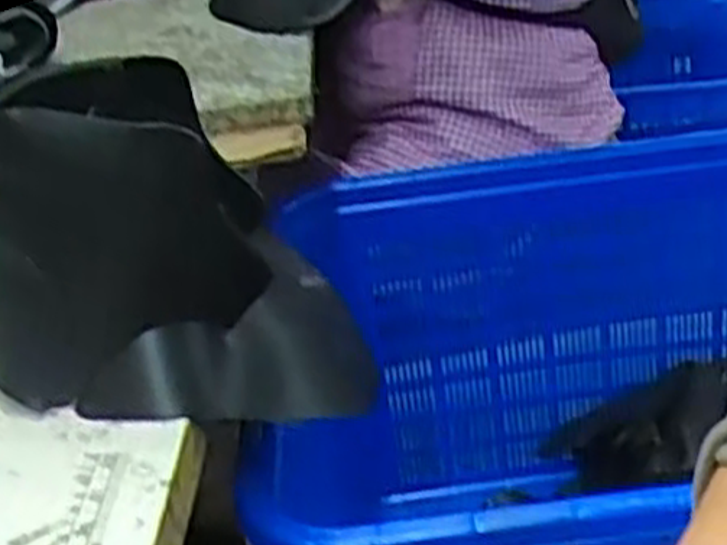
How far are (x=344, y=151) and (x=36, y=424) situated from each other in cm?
68.6

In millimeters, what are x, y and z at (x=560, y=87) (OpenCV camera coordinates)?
(223, -210, 1226)

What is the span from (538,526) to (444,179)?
20.06 inches

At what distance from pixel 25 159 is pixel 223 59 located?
1.474ft

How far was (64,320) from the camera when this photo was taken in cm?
64.6

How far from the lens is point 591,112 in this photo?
1.263 m

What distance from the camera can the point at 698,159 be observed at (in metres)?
1.089

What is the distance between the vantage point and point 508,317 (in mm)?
1194

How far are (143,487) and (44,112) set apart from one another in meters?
0.216

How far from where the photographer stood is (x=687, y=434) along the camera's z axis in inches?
43.65

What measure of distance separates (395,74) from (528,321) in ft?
1.016

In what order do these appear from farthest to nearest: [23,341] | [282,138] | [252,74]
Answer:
[252,74] → [282,138] → [23,341]

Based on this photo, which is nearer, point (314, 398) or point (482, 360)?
point (314, 398)

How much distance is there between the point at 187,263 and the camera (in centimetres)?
65.4

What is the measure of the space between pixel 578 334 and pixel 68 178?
71.5 cm

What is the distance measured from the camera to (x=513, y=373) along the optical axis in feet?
3.971

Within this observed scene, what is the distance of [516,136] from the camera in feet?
3.988

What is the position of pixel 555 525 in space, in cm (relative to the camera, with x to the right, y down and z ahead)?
(11.8, 15.5, 66.4)

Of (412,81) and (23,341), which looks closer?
(23,341)

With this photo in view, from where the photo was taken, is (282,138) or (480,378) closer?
(282,138)

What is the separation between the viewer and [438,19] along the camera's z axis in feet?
3.859

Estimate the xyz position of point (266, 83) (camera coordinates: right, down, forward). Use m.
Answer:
(-0.088, -0.172, 0.994)

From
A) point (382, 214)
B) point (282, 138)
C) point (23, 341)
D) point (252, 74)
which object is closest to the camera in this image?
point (23, 341)
